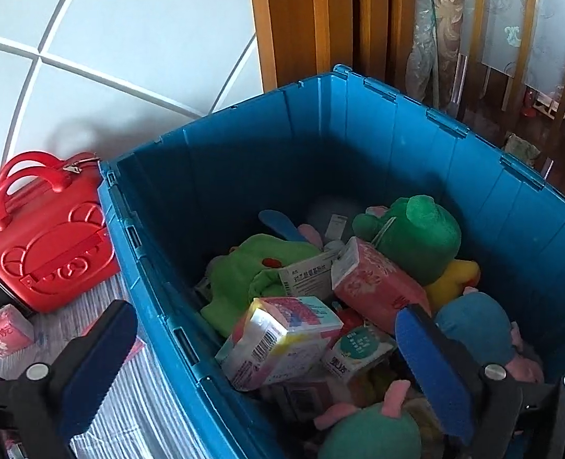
Camera distance of pixel <426, 293>? (in inches) 15.2 inches
Which is nearer to the camera, would you say: pixel <309, 353> or pixel <295, 332>? Pixel <295, 332>
Report the point-to-point distance between pixel <341, 158> and pixel <438, 217>. (in inches) 10.2 inches
How much depth separates pixel <288, 330> from pixel <438, 217>? (in inches) 5.4 inches
Pixel <341, 158> closer than 9 inches to the lens? (yes/no) No
